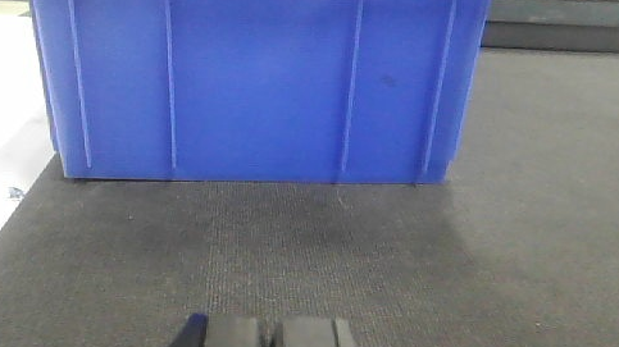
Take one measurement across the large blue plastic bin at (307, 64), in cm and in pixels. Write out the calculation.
True size ≈ 31.7 cm
Opposite edges: (40, 64), (476, 64)
Apparent size = 476 − 40 = 436 px
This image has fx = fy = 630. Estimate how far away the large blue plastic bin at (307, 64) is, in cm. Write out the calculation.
Distance from the camera = focal length × true size / apparent size = 630 × 31.7 / 436 = 45.8 cm
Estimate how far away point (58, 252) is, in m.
0.393
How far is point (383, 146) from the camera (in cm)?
49.7
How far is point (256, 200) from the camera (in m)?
0.472
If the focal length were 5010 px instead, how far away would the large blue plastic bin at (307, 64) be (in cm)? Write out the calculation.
Distance from the camera = focal length × true size / apparent size = 5010 × 31.7 / 436 = 364.3 cm
